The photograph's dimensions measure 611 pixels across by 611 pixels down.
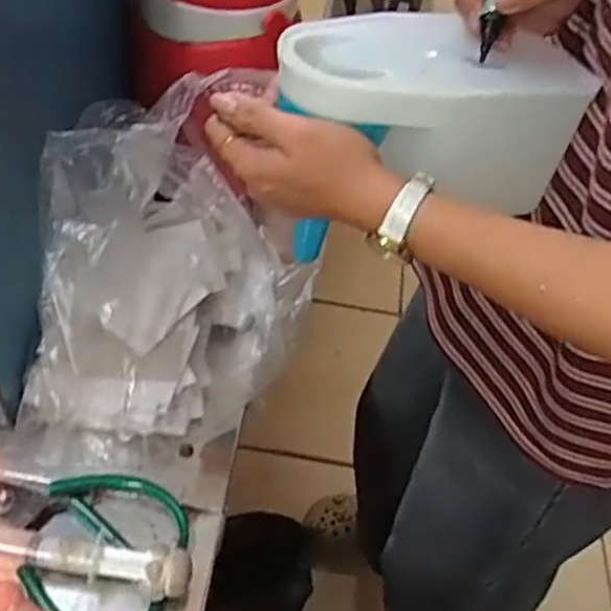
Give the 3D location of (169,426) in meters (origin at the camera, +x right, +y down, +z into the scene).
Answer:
(-0.097, 0.085, 0.512)

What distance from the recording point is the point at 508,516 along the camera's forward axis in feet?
2.05

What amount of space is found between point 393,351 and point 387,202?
53.0cm

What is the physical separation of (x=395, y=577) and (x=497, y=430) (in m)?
0.35

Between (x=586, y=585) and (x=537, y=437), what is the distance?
989 mm

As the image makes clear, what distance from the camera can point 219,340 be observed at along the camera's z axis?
547 millimetres

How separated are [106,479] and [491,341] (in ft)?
0.97

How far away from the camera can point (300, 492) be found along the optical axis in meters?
1.57

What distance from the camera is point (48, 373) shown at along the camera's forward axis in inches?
18.88

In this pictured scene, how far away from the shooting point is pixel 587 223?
426 millimetres

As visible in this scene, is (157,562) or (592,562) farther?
(592,562)

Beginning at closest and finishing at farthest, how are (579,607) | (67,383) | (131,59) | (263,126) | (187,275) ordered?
(263,126) → (67,383) → (187,275) → (131,59) → (579,607)

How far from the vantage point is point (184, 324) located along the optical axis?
53.1cm

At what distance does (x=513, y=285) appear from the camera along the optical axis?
378 mm

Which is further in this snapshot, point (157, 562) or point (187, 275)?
point (187, 275)

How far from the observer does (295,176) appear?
1.319ft

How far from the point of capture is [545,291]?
14.48 inches

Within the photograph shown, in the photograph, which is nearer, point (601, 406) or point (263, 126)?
point (263, 126)

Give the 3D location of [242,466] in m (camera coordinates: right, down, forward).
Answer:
(-0.140, 0.357, 1.614)

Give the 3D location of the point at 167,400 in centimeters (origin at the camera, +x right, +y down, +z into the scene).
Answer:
(-9.4, 6.4, 49.0)

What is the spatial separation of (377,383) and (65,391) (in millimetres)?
530

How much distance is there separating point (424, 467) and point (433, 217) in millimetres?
374

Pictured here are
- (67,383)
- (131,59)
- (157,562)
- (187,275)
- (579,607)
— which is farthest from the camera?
(579,607)
